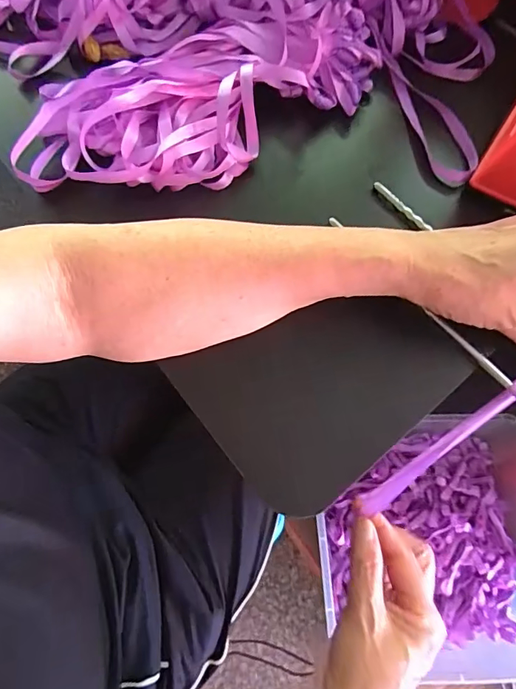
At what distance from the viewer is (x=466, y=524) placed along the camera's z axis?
0.660 m

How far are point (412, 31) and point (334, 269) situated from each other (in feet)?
0.938

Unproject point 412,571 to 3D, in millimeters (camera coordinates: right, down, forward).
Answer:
(96, 143, 316)

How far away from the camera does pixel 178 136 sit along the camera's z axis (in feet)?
1.045

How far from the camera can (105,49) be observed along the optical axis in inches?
14.82

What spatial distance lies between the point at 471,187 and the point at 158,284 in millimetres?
263

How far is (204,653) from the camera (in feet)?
1.495

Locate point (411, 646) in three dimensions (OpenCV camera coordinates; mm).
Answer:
(88, 177, 296)

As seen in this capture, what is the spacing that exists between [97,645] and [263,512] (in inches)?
10.35

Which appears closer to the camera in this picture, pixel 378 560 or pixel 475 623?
pixel 378 560

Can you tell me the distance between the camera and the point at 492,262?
273mm

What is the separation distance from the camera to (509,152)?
315 mm

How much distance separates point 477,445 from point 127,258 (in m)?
0.657

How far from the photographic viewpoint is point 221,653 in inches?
19.19

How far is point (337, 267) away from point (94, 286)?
14.7cm

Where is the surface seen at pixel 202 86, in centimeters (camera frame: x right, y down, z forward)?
(-4.8, -21.3, 33.6)

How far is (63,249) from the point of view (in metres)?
0.250

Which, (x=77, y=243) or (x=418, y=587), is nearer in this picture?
(x=77, y=243)

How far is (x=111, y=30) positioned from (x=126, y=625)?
0.522 m

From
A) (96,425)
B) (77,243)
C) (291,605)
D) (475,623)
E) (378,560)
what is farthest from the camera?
(291,605)

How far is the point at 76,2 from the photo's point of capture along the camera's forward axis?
35.7cm

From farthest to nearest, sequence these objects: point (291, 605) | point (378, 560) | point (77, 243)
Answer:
point (291, 605) > point (378, 560) > point (77, 243)
